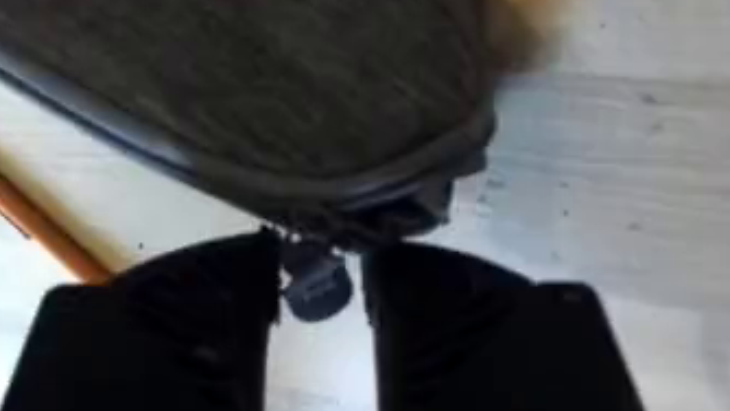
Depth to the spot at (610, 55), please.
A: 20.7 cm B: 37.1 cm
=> A: 20.7 cm
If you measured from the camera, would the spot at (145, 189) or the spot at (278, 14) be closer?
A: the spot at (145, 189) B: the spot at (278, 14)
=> B: the spot at (278, 14)
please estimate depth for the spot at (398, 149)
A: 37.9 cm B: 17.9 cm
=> B: 17.9 cm
